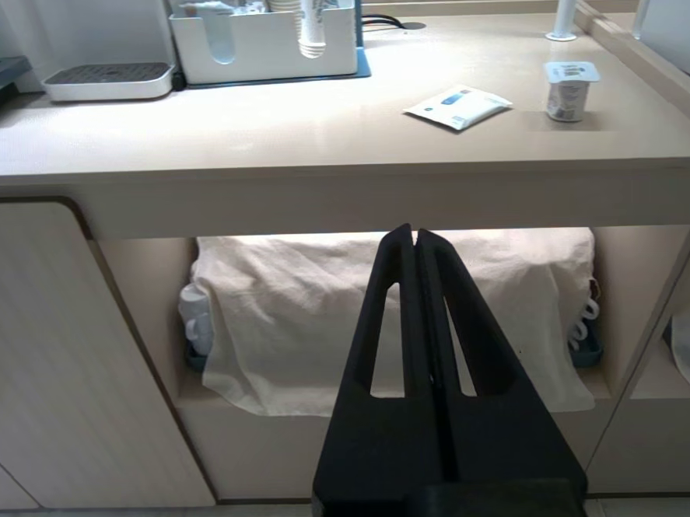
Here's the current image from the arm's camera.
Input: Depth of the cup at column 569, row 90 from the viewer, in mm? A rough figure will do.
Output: 633 mm
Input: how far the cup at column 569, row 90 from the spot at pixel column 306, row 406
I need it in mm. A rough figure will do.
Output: 676 mm
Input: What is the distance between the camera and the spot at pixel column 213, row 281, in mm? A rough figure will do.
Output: 930 mm
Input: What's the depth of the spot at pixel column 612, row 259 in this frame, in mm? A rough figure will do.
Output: 869 mm
